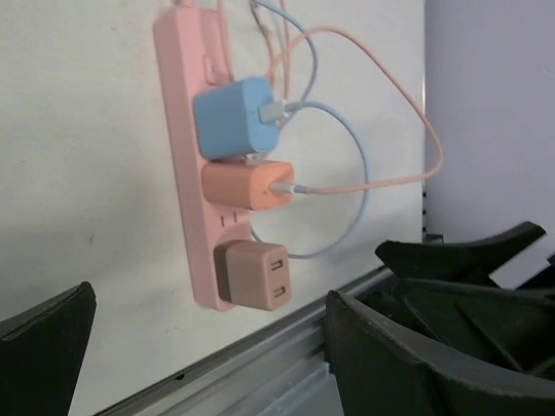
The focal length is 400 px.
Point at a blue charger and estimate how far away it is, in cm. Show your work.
Position in the image: (231, 130)
Opposite edges: (231, 84), (241, 154)
Span in the image = √((241 - 231)² + (154 - 84)²) = 71 px
Physical span ≈ 4.0 cm
Depth = focal length · physical span / span in the image = 400 · 4.0 / 71 = 22.5 cm
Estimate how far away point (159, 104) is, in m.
0.268
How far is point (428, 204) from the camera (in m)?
0.697
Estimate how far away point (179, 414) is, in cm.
30.2
